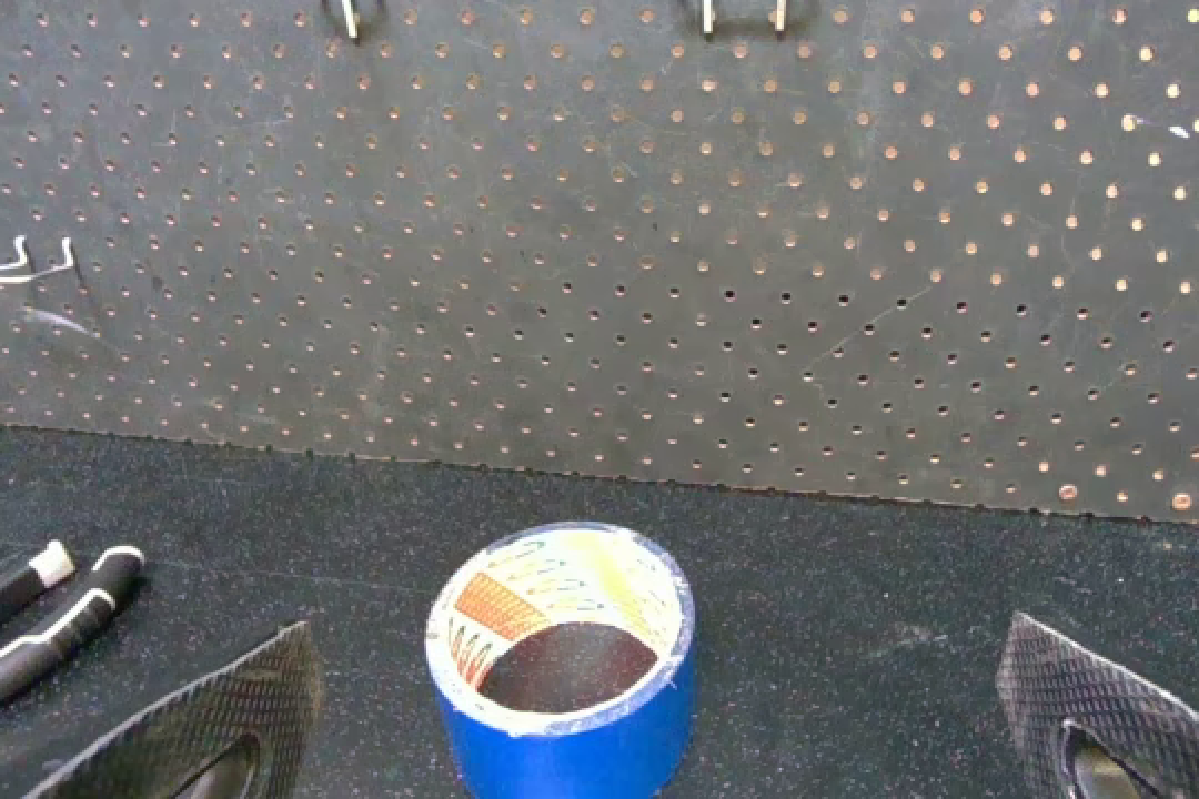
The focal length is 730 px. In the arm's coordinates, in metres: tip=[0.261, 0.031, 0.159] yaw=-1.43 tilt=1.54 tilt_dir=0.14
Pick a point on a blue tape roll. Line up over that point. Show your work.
Blue tape roll: pixel (560, 662)
Spot straight below the gripper: below the image
Gap right in the image ≈ -0.043 m
Gap up in the image ≈ 0.125 m
Image right, in the arm's axes = (cos(yaw), sin(yaw)) = (cos(-1.43), sin(-1.43)) = (0.140, -0.990)
Image up, in the arm's axes = (-sin(yaw), cos(yaw)) = (0.990, 0.140)
Move = gap right × image right + gap up × image up = -0.043 × (0.140, -0.990) + 0.125 × (0.990, 0.140) = (0.118, 0.060) m
Goal = tip + move = (0.261, 0.031) + (0.118, 0.060) = (0.379, 0.091) m
Length of the move = √(0.118² + 0.060²) = 0.132 m
Lined up before the move (within 0.02 m)? 0.132 ≥ 0.02, so no
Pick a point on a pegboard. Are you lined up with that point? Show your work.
Pegboard: pixel (667, 265)
Spot straight below the gripper: below the image
Gap right in the image ≈ -0.002 m
Gap up in the image ≈ 0.249 m
Image right, in the arm's axes = (cos(yaw), sin(yaw)) = (cos(-1.43), sin(-1.43)) = (0.140, -0.990)
Image up, in the arm's axes = (-sin(yaw), cos(yaw)) = (0.990, 0.140)
Move = gap right × image right + gap up × image up = -0.002 × (0.140, -0.990) + 0.249 × (0.990, 0.140) = (0.246, 0.037) m
Goal = tip + move = (0.261, 0.031) + (0.246, 0.037) = (0.507, 0.068) m
Length of the move = √(0.246² + 0.037²) = 0.249 m
Lined up (within 0.02 m)? 0.249 ≥ 0.02, so no
